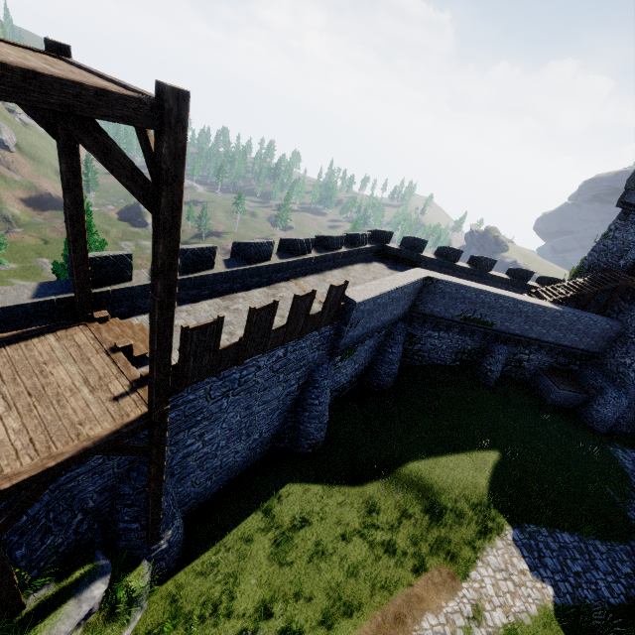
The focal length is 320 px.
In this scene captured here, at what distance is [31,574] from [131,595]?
3124 mm

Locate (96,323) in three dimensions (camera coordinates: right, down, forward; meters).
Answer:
(-5.96, 0.17, 8.58)

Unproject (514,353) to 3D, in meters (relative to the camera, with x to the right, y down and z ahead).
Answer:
(15.15, 2.79, 24.42)

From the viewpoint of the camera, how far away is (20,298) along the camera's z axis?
8.11 m

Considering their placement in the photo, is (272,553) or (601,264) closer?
(272,553)

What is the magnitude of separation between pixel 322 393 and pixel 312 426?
1899mm

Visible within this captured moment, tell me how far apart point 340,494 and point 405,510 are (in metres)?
3.05

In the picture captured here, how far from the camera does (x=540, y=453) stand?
1897 cm

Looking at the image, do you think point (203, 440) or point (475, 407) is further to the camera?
point (475, 407)

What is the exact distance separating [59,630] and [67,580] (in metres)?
0.91

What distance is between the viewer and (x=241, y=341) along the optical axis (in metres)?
9.55

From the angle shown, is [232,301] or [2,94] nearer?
[2,94]

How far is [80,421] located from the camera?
6.34 metres

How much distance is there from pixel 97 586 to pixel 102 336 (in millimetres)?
6340

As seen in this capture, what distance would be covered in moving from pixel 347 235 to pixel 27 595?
1930 cm

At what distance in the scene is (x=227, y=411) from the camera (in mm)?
11367

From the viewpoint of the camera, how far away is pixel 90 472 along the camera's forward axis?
7953mm

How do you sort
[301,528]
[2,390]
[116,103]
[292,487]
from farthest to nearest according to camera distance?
1. [292,487]
2. [301,528]
3. [2,390]
4. [116,103]

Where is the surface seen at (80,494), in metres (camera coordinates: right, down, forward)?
(-6.04, 4.52, 8.11)

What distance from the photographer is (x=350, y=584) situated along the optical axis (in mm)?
11625

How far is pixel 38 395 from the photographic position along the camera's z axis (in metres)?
6.52

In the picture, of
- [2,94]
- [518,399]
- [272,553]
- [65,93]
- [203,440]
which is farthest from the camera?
[518,399]

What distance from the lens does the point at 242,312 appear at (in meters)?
12.4
